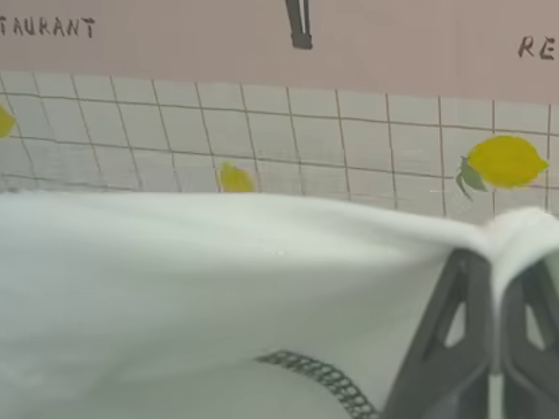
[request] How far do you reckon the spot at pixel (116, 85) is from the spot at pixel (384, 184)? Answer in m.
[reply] ~0.286 metres
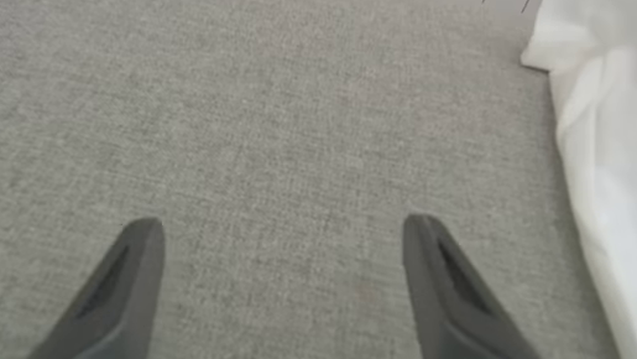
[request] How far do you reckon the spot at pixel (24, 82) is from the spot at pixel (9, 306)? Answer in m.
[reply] ~0.068 metres
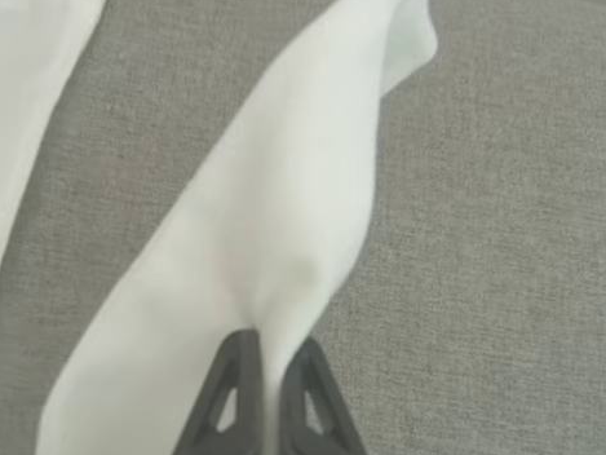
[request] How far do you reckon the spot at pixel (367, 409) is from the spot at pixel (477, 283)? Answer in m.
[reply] ~0.051 metres
